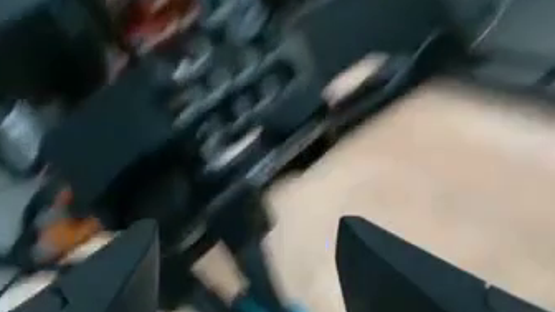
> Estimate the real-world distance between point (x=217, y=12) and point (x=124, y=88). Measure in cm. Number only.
209.9
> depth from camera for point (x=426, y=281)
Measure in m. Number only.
0.080
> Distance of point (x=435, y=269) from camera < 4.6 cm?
No.
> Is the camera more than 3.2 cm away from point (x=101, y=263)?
Yes.
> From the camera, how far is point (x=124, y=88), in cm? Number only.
20.8
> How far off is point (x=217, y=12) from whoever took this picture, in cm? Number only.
221.8
